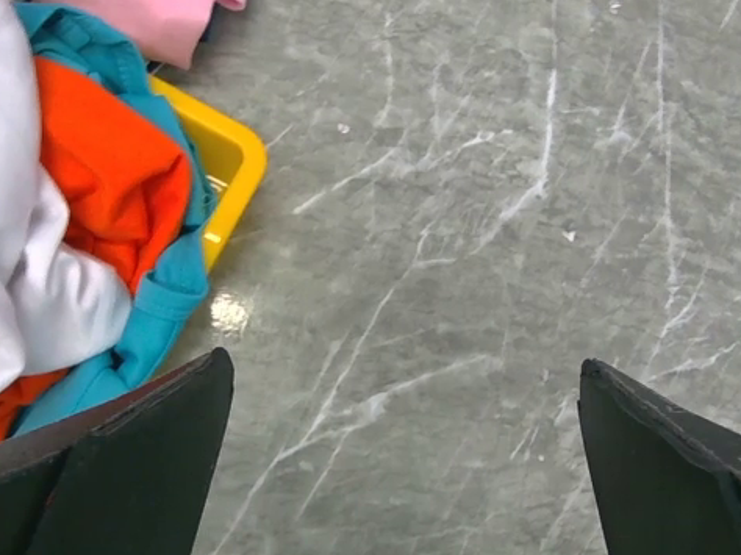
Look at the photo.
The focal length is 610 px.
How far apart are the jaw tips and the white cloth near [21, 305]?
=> 19.1cm
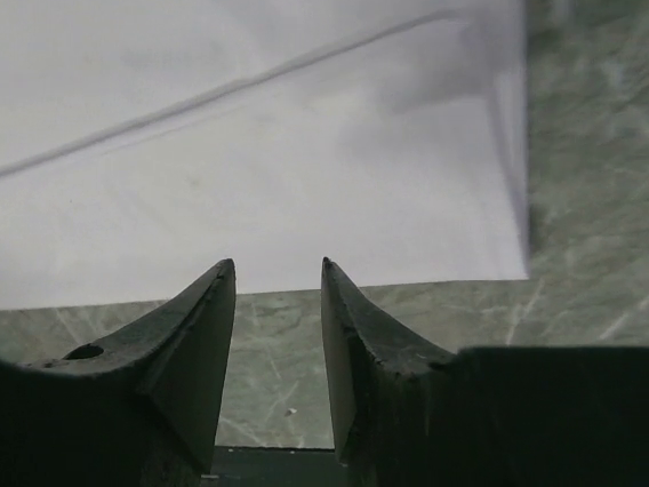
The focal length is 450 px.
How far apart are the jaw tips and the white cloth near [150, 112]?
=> 10.8cm
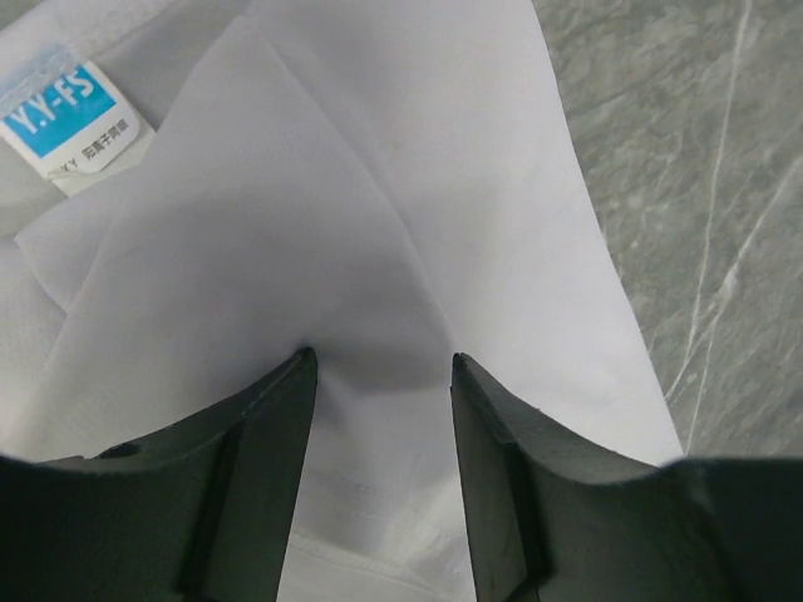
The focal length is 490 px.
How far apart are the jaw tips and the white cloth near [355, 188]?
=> 5.2cm
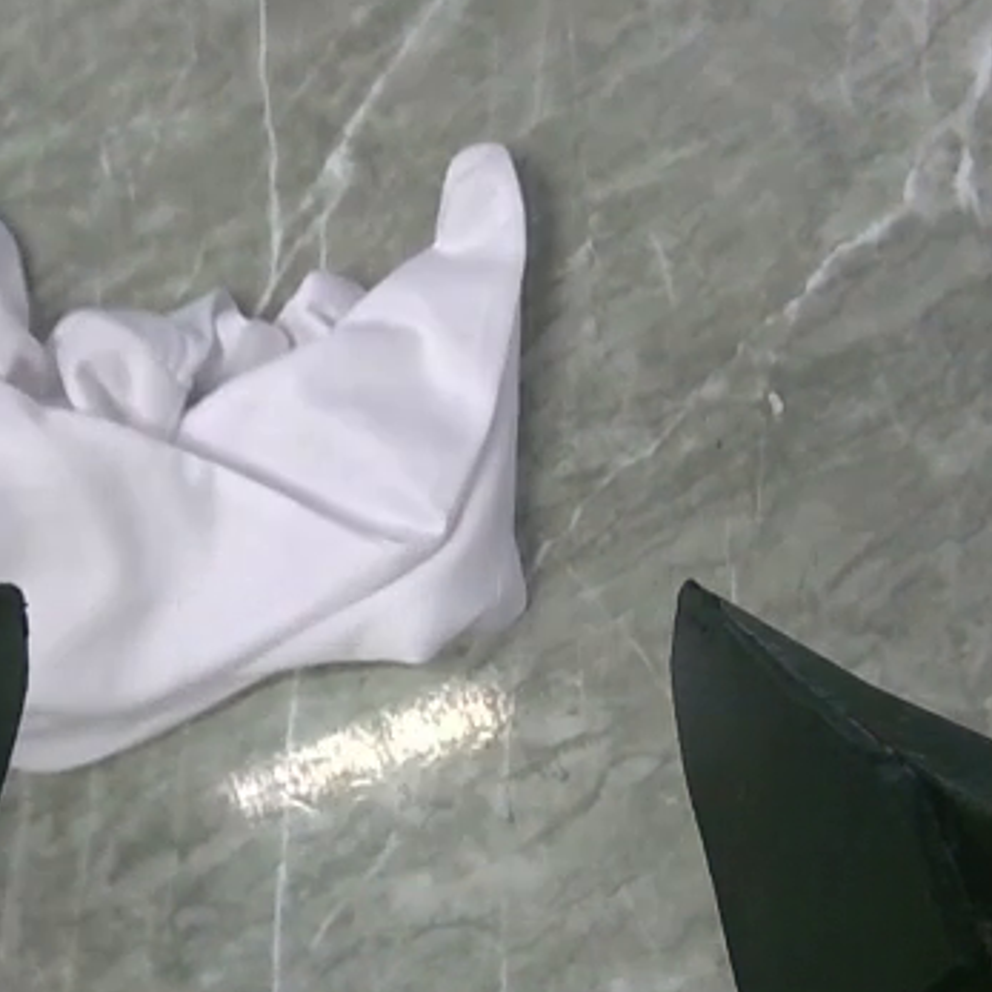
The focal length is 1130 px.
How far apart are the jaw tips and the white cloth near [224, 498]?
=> 22.9cm
